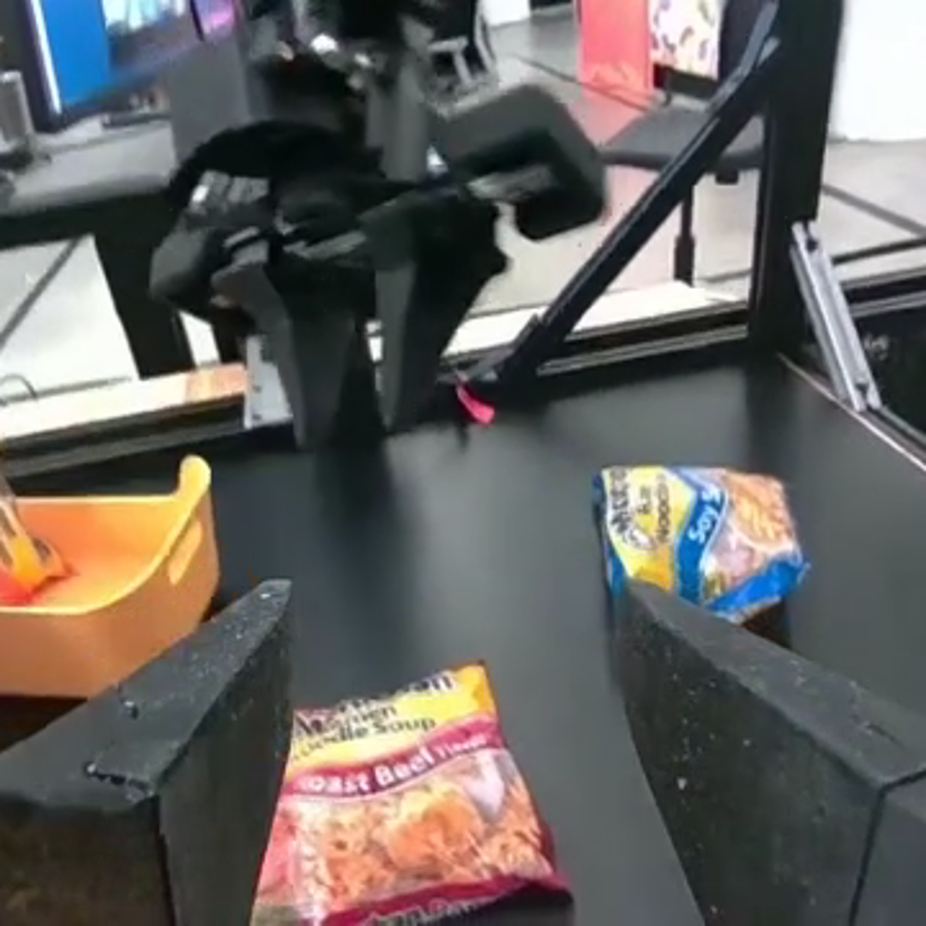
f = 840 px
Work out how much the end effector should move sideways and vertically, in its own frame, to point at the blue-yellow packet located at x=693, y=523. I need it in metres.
0.157 metres right, 0.125 metres down
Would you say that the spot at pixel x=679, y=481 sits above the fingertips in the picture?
yes
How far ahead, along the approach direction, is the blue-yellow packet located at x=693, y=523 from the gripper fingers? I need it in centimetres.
31.8 centimetres
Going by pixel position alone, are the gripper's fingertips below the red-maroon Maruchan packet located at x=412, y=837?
no
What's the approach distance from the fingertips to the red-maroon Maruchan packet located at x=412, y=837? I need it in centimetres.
16.1 centimetres
